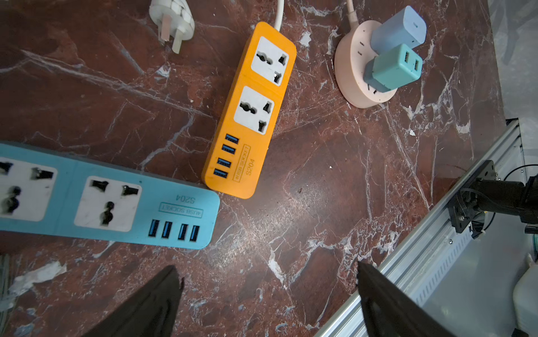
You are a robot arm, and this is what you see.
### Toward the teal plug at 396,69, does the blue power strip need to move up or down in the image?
up

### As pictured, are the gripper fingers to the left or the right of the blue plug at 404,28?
left

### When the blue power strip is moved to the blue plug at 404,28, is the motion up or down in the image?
up

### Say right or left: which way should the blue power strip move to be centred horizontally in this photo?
right

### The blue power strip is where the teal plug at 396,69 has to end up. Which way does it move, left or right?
left

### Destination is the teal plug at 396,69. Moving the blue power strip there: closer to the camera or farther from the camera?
farther

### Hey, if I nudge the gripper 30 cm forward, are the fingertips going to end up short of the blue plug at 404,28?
no

